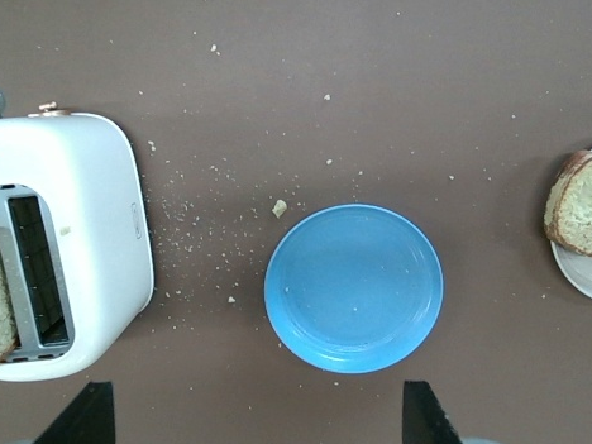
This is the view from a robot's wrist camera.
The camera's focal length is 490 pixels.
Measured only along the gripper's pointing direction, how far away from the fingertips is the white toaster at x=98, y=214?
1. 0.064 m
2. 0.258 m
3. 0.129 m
2
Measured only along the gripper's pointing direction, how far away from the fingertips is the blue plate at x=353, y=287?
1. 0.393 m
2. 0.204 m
1
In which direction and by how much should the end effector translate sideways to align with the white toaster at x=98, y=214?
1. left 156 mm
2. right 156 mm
1
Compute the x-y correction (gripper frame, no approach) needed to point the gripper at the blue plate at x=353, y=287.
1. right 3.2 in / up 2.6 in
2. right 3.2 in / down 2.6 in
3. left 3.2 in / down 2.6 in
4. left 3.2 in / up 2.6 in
2
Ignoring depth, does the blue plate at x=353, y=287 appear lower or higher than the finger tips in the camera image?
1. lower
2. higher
2
